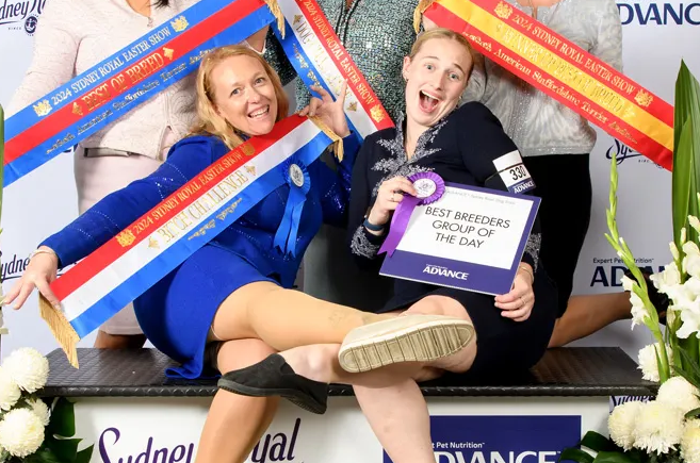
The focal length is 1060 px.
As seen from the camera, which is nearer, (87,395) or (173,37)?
(87,395)

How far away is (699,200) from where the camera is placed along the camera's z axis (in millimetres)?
2286

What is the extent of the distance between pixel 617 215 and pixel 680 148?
4.33 ft

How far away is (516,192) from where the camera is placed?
240 cm

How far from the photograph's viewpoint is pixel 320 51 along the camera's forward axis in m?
2.89

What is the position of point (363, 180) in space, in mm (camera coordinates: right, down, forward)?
(34, -125, 2574)

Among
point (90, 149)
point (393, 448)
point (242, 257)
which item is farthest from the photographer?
point (90, 149)

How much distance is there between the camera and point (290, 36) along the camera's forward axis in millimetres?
2938

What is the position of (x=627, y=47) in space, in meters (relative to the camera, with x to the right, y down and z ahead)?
(0.94, -0.62, 3.56)

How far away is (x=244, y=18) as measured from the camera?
9.47 ft

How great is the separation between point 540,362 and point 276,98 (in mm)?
933

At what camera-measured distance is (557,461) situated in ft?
7.79

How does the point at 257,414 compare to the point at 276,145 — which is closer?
the point at 257,414

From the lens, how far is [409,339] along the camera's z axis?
1.95 m

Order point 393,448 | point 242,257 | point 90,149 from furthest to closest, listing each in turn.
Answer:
point 90,149 > point 242,257 > point 393,448

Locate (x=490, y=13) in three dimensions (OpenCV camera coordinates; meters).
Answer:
(0.37, -0.57, 2.74)

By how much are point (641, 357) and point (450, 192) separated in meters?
0.57

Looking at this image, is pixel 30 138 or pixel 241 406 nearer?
pixel 241 406

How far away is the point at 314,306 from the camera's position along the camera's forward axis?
222 cm

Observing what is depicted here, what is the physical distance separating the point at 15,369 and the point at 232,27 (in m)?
1.12

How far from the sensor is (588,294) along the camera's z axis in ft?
11.7

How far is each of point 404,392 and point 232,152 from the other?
81 centimetres
